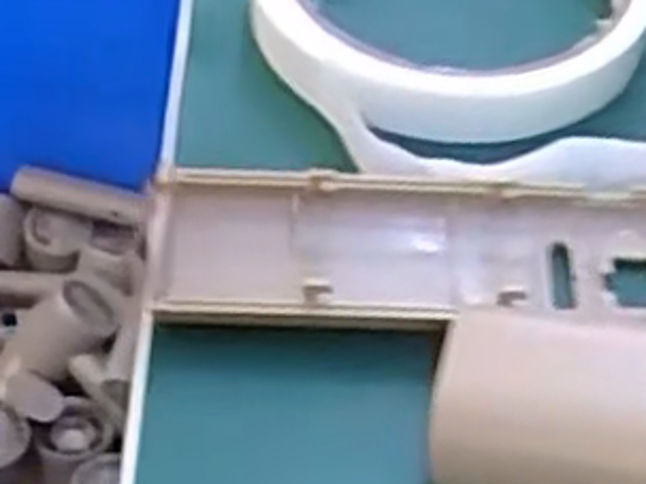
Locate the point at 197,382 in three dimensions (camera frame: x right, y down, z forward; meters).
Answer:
(-0.024, 0.026, 0.261)

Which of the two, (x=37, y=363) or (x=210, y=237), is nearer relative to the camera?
(x=210, y=237)

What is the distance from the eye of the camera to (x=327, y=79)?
11.18 inches

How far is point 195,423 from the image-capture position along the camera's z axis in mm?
263

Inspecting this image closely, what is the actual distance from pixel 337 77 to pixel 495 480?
9.5 cm

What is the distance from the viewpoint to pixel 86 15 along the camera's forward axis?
0.951m

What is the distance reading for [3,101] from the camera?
1017mm

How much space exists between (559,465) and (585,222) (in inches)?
2.52

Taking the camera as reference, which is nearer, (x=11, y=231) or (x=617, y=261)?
(x=617, y=261)

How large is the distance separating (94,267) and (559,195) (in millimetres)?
808

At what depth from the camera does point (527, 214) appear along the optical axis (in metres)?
0.269

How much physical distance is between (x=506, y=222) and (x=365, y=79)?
42mm

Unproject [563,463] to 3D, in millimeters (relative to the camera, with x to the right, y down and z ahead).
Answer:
(39, 36, 221)

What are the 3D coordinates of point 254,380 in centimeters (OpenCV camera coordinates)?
(-1.3, 2.6, 25.9)

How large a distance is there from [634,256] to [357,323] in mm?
59

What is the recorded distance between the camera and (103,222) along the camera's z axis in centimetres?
106.2

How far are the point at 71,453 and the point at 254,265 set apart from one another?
714 millimetres

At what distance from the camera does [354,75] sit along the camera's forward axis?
280 millimetres

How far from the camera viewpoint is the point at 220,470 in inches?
10.35

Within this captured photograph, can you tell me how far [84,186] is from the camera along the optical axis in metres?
1.058
